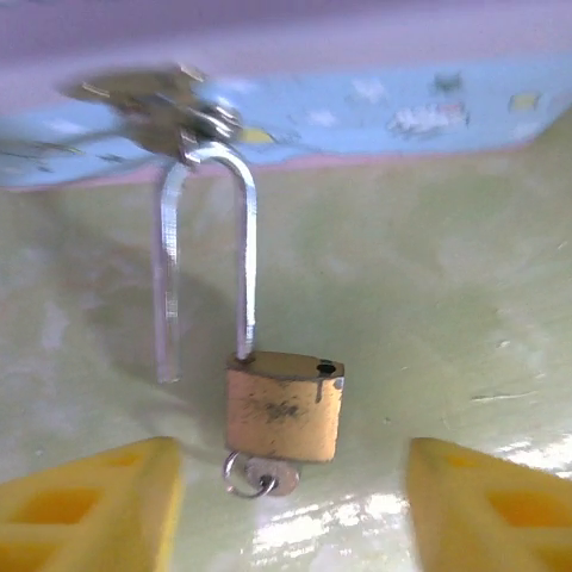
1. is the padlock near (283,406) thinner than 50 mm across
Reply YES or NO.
YES
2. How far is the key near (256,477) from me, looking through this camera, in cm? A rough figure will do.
approximately 13 cm
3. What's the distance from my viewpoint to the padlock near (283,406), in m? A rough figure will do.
approximately 0.12 m
